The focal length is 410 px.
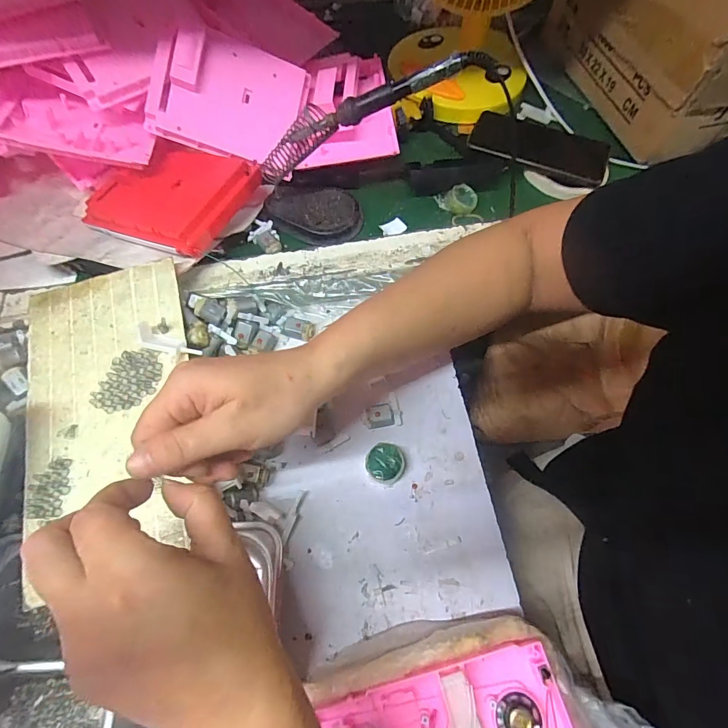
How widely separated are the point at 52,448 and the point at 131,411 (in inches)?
2.47

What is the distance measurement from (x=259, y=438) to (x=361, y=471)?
0.153 meters

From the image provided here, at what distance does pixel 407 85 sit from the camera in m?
0.358

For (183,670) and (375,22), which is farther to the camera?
(375,22)

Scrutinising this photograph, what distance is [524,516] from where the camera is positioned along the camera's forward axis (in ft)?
1.379

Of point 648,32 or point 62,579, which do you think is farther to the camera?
point 648,32

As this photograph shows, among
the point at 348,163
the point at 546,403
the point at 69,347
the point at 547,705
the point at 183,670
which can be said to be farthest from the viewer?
the point at 546,403

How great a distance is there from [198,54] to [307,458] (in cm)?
42.4

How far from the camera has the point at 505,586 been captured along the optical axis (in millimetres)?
326

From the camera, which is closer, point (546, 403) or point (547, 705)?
point (547, 705)

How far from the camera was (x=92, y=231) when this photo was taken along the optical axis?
0.459 m

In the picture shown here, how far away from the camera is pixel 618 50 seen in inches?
19.39

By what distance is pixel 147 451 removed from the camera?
0.712ft

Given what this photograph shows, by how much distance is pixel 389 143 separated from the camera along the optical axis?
1.613 feet

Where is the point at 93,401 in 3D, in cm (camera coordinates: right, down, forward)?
(-22.2, 3.1, 33.6)

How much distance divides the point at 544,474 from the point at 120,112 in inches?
24.16

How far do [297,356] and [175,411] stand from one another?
0.249 ft

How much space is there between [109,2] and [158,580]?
0.604m

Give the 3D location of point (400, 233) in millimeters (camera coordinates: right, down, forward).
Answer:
(42, -150, 468)

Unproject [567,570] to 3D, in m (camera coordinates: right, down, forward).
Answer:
(0.192, 0.195, 0.386)

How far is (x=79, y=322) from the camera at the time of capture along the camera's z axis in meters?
0.373

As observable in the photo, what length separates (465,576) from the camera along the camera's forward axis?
0.330m

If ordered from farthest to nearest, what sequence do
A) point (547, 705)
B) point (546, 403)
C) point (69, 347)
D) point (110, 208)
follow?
point (546, 403) → point (110, 208) → point (69, 347) → point (547, 705)
